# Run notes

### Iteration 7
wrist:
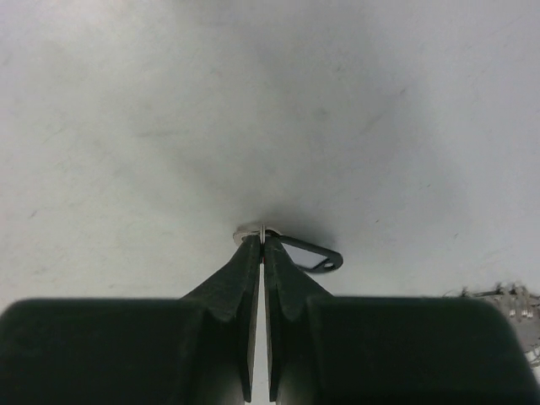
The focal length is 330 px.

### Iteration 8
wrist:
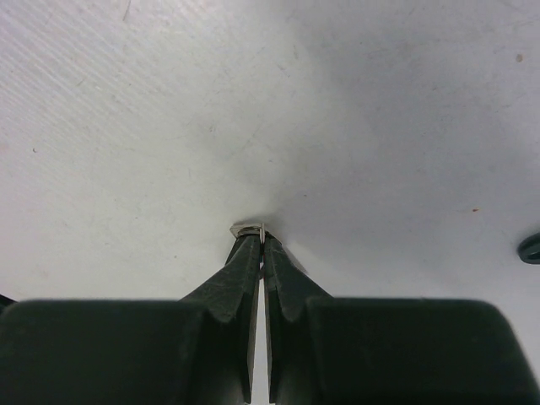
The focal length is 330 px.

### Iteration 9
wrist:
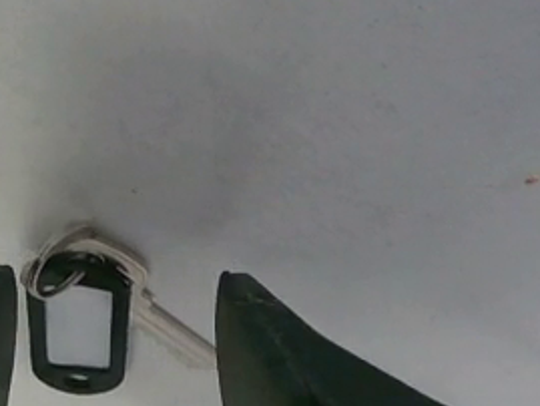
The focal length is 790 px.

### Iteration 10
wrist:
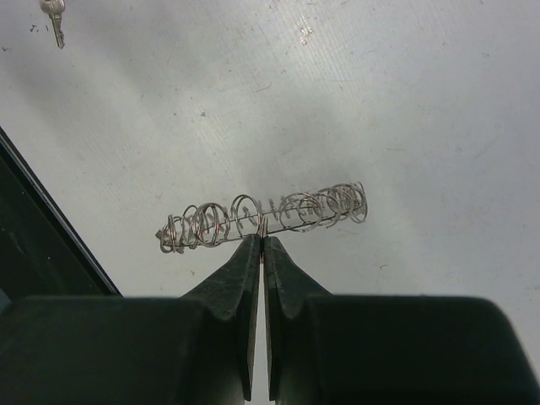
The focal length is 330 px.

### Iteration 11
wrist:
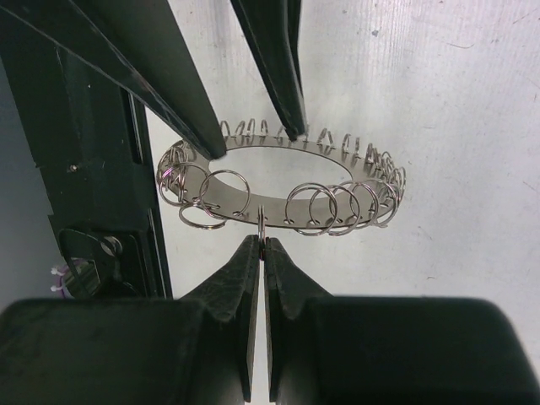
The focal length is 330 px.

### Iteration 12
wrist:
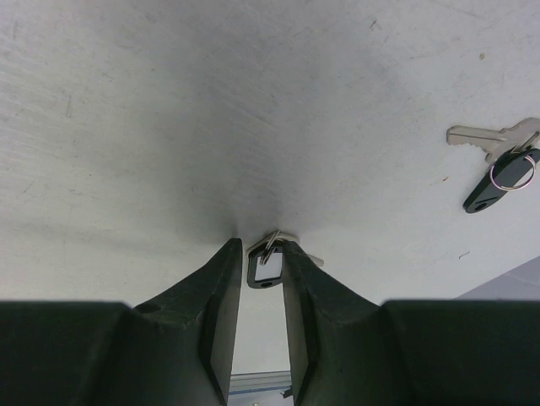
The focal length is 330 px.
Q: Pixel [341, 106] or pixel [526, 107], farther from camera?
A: pixel [526, 107]
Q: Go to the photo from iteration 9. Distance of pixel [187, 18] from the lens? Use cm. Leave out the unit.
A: 12.3
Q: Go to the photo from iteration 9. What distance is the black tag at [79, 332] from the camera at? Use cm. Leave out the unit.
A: 17.3
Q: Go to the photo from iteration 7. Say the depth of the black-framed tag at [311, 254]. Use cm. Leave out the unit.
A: 17.5
